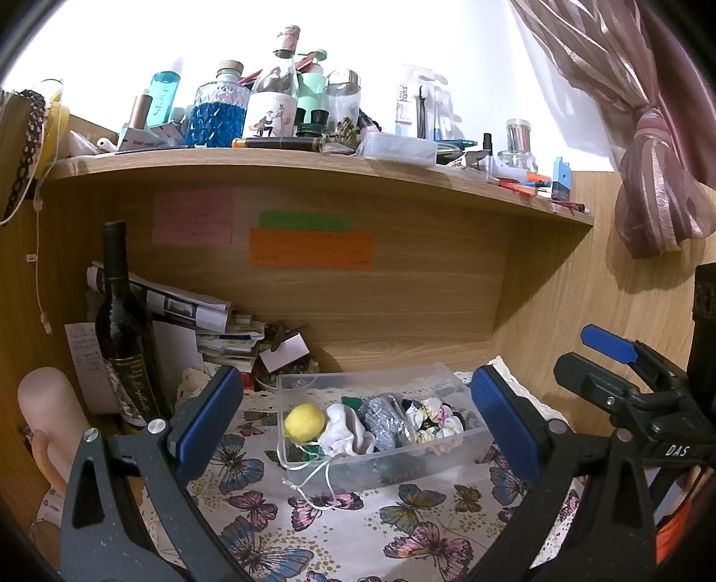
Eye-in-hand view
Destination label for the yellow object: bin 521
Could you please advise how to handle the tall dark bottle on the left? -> Grip gently, keep upright
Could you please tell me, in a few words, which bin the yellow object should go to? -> Bin 521
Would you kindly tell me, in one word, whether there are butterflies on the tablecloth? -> Yes
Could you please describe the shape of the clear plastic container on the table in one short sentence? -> It is a rectangular, open-topped box.
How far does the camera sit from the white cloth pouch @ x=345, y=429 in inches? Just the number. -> 10
